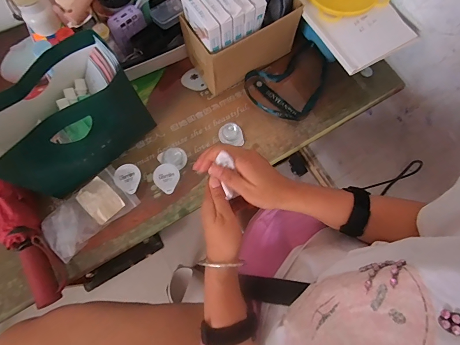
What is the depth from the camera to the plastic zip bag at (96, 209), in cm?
51.5
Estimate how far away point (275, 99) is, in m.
0.613
